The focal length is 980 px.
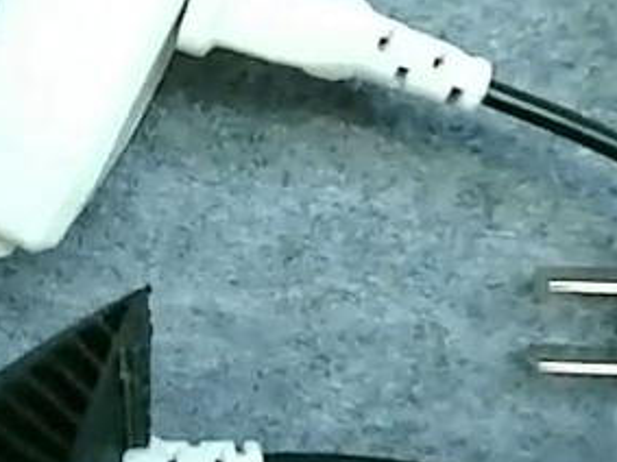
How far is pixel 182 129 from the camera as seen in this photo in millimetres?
147

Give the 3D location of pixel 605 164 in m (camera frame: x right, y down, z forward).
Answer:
(0.042, -0.010, 0.148)

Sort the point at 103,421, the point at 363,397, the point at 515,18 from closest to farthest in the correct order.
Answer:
the point at 103,421 < the point at 515,18 < the point at 363,397

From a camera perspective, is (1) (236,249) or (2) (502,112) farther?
(1) (236,249)

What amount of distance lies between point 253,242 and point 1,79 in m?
0.05

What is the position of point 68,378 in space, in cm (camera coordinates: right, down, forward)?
(-2.7, 1.7, 11.0)

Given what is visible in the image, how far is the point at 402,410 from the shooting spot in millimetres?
162

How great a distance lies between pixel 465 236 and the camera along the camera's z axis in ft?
0.50

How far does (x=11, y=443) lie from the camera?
0.10m

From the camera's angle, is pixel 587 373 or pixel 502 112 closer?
pixel 502 112

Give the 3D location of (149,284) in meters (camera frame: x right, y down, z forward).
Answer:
(-0.025, 0.009, 0.155)

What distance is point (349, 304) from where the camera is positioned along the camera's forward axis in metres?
0.16

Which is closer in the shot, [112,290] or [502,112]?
[502,112]

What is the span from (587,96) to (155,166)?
63 millimetres

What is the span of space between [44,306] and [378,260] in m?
0.05

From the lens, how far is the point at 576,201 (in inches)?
5.89

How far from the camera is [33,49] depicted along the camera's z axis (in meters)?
0.11

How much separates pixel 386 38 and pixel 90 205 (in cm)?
5.5

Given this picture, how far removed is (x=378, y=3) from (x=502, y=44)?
0.02m

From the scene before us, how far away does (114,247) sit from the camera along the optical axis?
153 millimetres

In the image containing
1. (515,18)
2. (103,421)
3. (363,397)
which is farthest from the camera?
(363,397)

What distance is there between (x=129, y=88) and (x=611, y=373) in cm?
8.6

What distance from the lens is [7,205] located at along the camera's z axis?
0.12 meters
